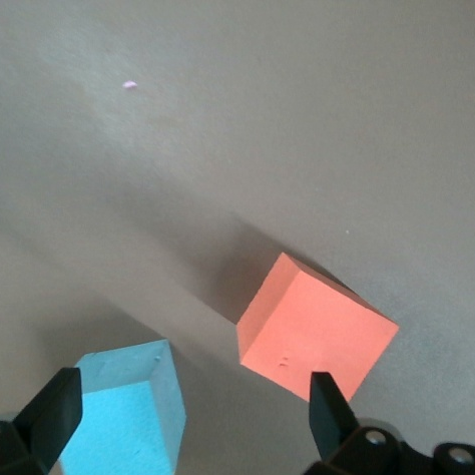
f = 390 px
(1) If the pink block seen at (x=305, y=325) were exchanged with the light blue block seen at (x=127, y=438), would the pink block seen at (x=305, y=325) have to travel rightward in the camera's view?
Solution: No.
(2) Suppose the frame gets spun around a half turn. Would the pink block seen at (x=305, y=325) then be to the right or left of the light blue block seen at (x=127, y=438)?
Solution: Left.
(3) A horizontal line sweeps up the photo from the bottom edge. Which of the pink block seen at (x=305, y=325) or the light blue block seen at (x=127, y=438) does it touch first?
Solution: The light blue block.
